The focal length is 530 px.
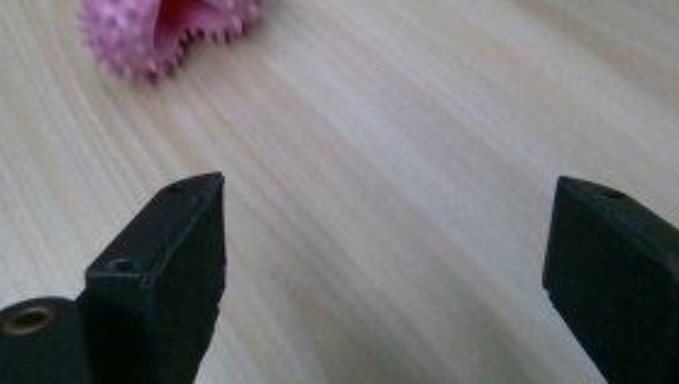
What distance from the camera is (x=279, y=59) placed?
17.1 centimetres

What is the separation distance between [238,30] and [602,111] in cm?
11.2

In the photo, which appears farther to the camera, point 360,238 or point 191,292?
point 360,238

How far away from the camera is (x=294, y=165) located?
0.502 feet

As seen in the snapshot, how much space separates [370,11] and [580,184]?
0.352 feet

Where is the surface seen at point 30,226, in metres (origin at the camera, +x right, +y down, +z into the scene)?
(-0.090, 0.010, 0.154)

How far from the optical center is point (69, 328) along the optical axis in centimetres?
6.2

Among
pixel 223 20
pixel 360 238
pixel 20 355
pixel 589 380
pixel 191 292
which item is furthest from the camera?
pixel 223 20

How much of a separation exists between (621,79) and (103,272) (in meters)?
0.15

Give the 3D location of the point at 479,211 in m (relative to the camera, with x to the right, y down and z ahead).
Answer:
(0.037, 0.005, 0.140)

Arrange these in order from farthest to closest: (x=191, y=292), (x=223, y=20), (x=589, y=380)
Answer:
(x=223, y=20) > (x=589, y=380) > (x=191, y=292)

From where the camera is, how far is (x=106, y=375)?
6.9 centimetres

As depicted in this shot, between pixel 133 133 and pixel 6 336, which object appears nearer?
pixel 6 336

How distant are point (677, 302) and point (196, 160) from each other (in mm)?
126

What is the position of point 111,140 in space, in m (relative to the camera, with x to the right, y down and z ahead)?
(-0.071, -0.016, 0.164)

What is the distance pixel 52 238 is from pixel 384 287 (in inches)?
3.77

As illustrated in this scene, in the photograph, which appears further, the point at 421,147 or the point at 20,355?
the point at 421,147

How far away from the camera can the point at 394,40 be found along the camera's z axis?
0.17 meters

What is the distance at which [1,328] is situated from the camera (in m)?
0.06

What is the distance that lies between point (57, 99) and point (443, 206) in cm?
13.1

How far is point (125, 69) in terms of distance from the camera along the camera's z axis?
15.8cm

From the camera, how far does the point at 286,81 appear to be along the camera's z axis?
0.17 meters

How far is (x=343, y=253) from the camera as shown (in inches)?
5.50
